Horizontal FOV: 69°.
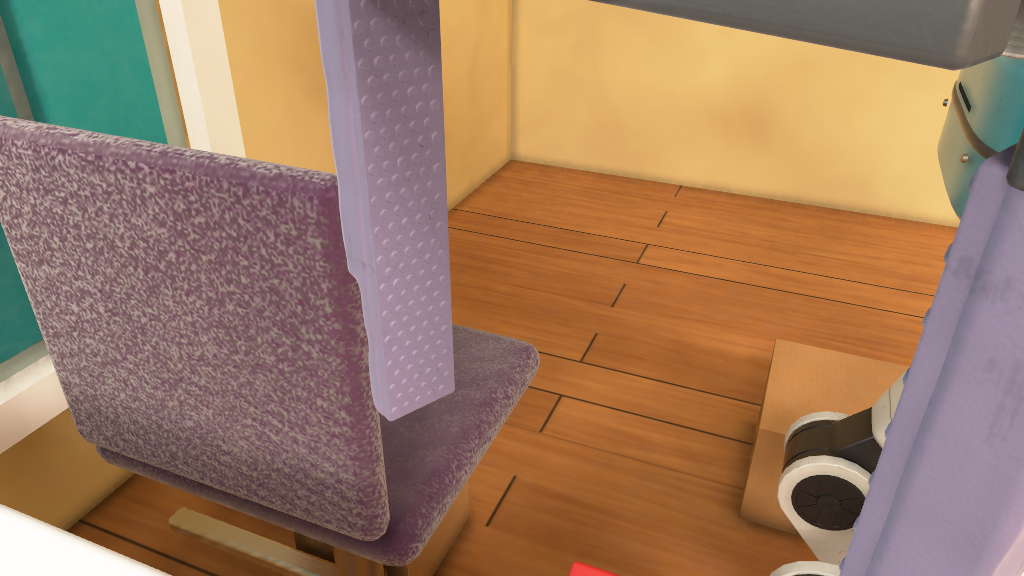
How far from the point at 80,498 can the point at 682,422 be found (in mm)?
1198

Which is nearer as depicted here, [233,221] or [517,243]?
[233,221]

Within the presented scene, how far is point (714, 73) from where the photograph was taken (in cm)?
257.8

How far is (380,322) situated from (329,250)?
373 millimetres

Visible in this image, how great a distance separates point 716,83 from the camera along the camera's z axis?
2591 millimetres

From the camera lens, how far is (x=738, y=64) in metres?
2.535

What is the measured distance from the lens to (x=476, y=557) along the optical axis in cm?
130.7

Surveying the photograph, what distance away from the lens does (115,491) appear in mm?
1435

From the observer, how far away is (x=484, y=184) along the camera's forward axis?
280.4 centimetres

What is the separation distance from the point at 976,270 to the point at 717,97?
2706 mm

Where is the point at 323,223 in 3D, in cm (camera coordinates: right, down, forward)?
(-13.9, -4.8, 54.9)

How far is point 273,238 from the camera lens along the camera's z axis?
0.574m

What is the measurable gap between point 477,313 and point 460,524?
0.750 meters

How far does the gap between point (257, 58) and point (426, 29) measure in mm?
1542

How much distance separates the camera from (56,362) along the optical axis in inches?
30.76

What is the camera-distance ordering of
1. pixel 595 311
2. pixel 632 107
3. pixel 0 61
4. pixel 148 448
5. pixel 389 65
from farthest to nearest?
pixel 632 107 > pixel 595 311 > pixel 0 61 > pixel 148 448 > pixel 389 65

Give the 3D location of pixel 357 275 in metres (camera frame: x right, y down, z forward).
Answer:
(-0.042, -0.003, 0.203)

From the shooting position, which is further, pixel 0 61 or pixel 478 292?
pixel 478 292

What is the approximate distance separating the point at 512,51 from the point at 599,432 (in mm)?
1734

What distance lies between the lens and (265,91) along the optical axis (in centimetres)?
160.9

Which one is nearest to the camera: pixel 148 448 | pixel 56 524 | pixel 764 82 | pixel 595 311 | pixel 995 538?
pixel 995 538

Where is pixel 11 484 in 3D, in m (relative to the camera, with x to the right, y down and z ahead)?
(-0.828, 0.325, 1.230)

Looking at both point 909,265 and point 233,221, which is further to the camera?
point 909,265
